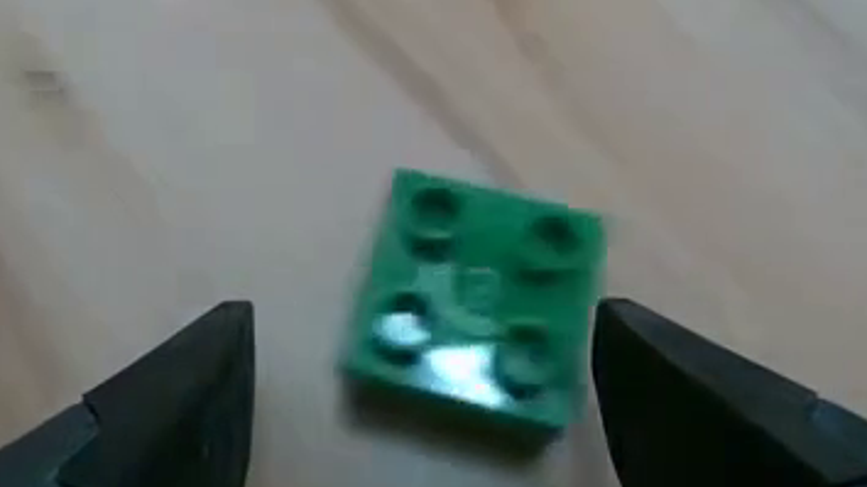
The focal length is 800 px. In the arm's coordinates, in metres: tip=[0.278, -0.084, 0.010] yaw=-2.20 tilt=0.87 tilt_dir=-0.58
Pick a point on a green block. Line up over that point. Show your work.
Green block: at (476, 302)
Going straight down, the gripper lands at: (425, 336)
Gap right in the picture ≈ 0.007 m
Gap up in the picture ≈ 0.005 m
Picture right, in the arm's axes = (cos(yaw), sin(yaw)) = (cos(-2.20), sin(-2.20)) = (-0.589, -0.808)
Picture up, in the arm's axes = (-sin(yaw), cos(yaw)) = (0.808, -0.589)
Move = gap right · picture right + gap up · picture up = 0.007 · (-0.589, -0.808) + 0.005 · (0.808, -0.589) = (0.000, -0.009) m
Target = tip + move = (0.278, -0.084) + (0.000, -0.009) = (0.278, -0.093) m
Distance to move = √(0.000² + (-0.009)²) = 0.009 m
Lined up before the move (within 0.02 m)? 0.009 < 0.02, so yes
